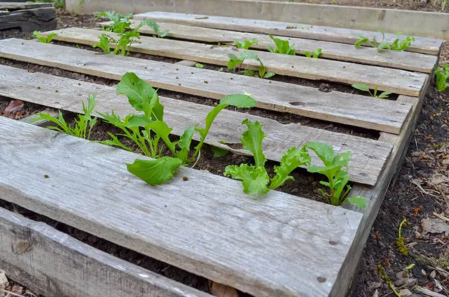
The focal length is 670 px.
**Is it the light gray board at top @ (283, 31) or the young plant in soil @ (160, 130) that's farther from the camera? Answer in a sentence.**
Of the light gray board at top @ (283, 31) and the young plant in soil @ (160, 130), the more distant from the viewpoint is the light gray board at top.

**Check whether the width of the green lettuce leaf @ (155, 169) is under 1.7 cm. (Y/N)**
N

**Along whichever side is longest, how long is the young plant in soil @ (160, 130)? Measure in cm. Answer in a sentence.**
The span of the young plant in soil @ (160, 130) along its longest direction is 25 cm.

**Before I go further, how long is the gray wooden plank @ (269, 60)? Measure in cm. Answer in a sentence.**
Measured along its longest side, the gray wooden plank @ (269, 60) is about 90 cm.

**What's the span of the light gray board at top @ (283, 31) along its longest direction? Measure in cm. Answer in a sentence.**
The longest visible dimension of the light gray board at top @ (283, 31) is 91 cm.

**Estimate the distance between the camera and the gray wooden plank @ (269, 60). Measure in cm. Answer in a sentence.**
The gray wooden plank @ (269, 60) is at a depth of 160 cm.

